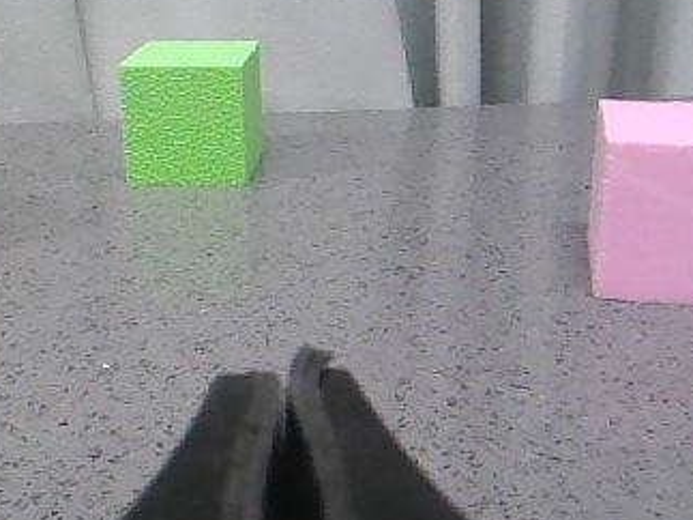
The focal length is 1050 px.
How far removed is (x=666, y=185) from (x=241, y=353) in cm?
15.6

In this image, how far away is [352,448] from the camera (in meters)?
0.101

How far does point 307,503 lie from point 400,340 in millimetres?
261

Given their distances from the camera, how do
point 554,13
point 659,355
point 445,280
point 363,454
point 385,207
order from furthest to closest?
point 554,13 > point 385,207 > point 445,280 > point 659,355 > point 363,454

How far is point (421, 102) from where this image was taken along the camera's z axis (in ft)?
2.166

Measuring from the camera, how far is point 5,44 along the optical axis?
599 millimetres

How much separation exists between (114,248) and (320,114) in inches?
8.84

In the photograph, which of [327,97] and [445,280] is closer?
[445,280]

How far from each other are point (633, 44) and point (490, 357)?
400mm

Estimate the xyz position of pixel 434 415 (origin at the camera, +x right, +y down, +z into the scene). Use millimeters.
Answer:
(26, 45, 315)

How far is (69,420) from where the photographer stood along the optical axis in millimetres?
311

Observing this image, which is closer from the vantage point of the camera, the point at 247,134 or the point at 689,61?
the point at 247,134

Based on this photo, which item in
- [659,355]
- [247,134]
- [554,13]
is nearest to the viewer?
[659,355]

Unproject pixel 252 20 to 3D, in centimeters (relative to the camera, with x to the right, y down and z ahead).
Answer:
(-5.6, -14.3, 62.0)

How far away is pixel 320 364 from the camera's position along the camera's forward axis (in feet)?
0.409

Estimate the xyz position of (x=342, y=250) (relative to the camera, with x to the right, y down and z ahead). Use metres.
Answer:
(-0.002, -0.004, 0.433)

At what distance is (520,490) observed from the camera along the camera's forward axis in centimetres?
28.2

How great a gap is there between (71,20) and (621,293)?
0.370 meters

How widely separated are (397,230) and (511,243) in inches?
1.91

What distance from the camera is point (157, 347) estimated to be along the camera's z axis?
1.161 ft

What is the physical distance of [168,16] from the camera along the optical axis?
61.6 cm

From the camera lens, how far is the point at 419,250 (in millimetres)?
433

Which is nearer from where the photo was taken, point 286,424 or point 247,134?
point 286,424
